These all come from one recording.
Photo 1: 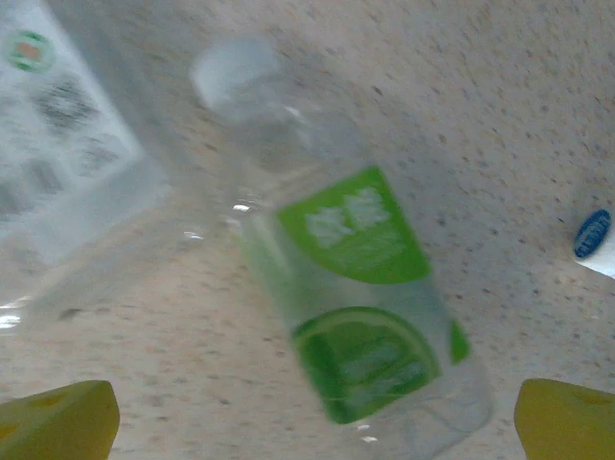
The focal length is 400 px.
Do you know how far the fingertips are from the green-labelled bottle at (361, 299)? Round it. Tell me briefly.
Close to 4cm.
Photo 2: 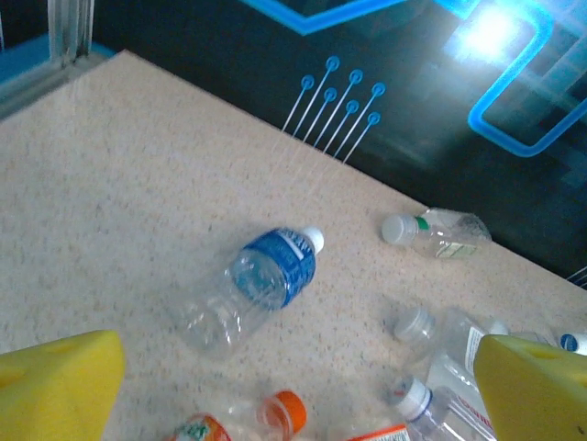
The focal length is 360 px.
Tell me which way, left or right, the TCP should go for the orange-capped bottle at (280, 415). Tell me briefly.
I'd say left.
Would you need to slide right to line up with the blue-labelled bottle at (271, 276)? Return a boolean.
false
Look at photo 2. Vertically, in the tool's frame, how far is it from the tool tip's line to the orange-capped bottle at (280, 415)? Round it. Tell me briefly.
16cm down in the wrist view.
